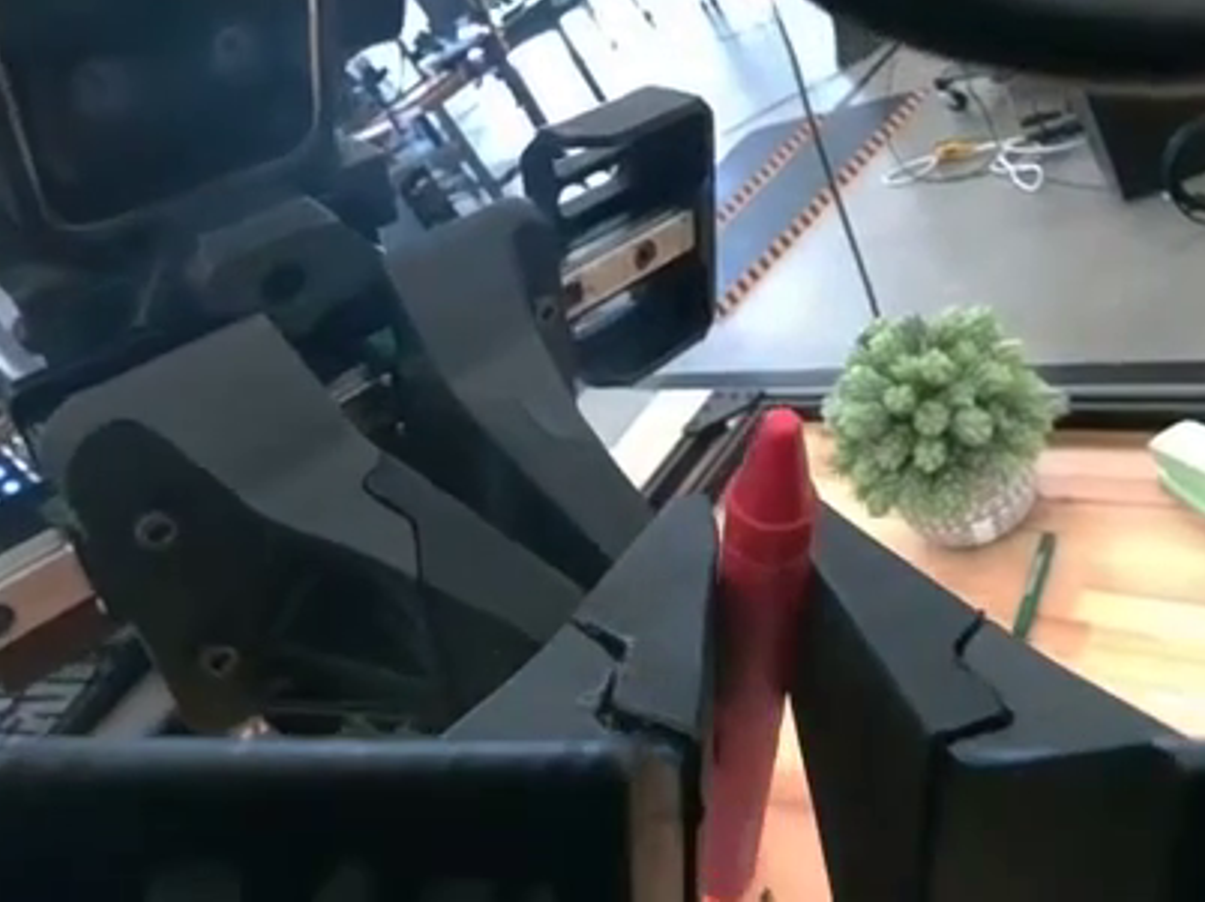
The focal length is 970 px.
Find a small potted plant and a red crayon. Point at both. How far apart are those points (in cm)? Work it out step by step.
Small potted plant: pixel (942, 406), depth ≈ 56.8 cm
Red crayon: pixel (768, 495), depth ≈ 8.6 cm
Difference in the image plane ≈ 15.3 cm
Depth difference = 56.8 − 8.6 = 48.2 cm
Straight-line distance = √(difference in the image plane² + depth difference²) = √(15.3² + 48.2²) = 50.6 cm
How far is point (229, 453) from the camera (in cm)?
12.2
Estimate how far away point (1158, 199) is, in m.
2.47
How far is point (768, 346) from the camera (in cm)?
296.0
